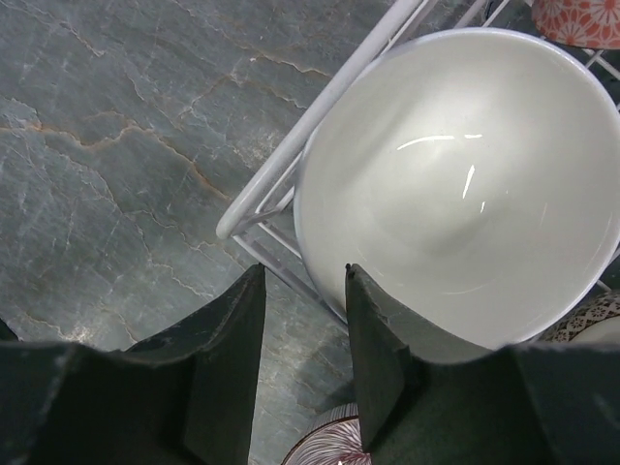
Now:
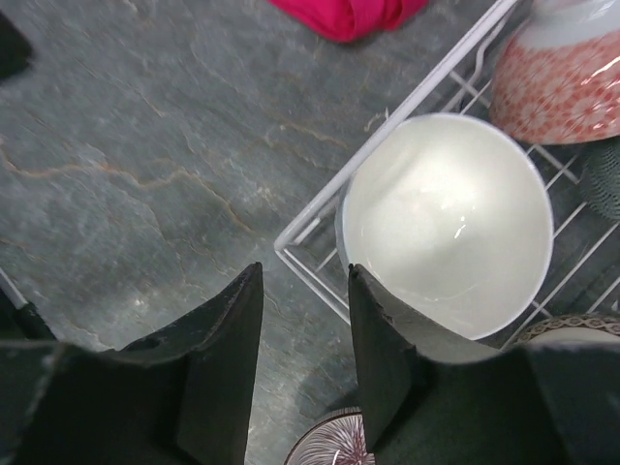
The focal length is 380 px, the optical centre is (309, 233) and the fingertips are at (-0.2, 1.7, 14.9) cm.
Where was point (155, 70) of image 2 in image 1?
out of view
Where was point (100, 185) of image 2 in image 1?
[36, 150]
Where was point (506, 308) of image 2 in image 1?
[560, 293]
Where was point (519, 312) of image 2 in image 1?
[580, 296]
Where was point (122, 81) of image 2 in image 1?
[42, 11]
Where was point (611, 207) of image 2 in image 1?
out of view
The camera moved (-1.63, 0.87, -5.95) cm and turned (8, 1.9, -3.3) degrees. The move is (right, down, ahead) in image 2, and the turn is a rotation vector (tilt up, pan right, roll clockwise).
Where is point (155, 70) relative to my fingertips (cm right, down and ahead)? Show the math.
Same point in image 1: out of view, so can't triangulate
Depth by eye ≈ 31.5 cm
Right of the camera ≈ -13.0 cm
Down from the camera ≈ -13.7 cm
From the fingertips = (right, down, depth) − fingertips = (-13.0, -13.7, 31.5) − (-0.2, 1.7, 14.9) = (-12.8, -15.4, 16.6) cm
Would closing now pinch that exact spot? no
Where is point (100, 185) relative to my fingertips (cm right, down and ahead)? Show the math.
Same point in image 1: (36, 150)
Lens distortion: small
Without the rotation = (36, 150) rotated by (-8, -1.9, 3.3) degrees = (27, 187)
Disparity in x = 27 − 100 = -73 px
Pixels from centre = 27 − 309 = -282 px
Depth = (focal length × move right − pixels from centre × move ahead) ÷ disparity = (380 × (-1.63) − (-282) × (-5.95)) ÷ (-73) = (-619.4 − 1677.9) ÷ (-73) = -2297.3 ÷ (-73) = 31.5 cm
Right of the camera ≈ -17.6 cm
Down from the camera ≈ -4.0 cm
From the fingertips = (right, down, depth) − fingertips = (-17.6, -4.0, 31.5) − (-0.2, 1.7, 14.9) = (-17.4, -5.7, 16.6) cm
Would closing now pinch that exact spot? no
